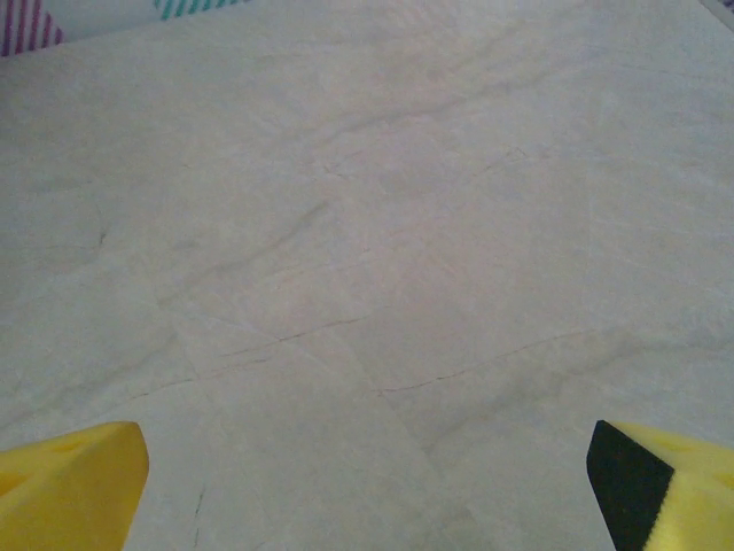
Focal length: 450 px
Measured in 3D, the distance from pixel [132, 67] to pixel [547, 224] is 323 mm.
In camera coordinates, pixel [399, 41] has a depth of 300 mm.
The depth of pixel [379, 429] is 163 mm.
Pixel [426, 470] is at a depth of 153 mm.
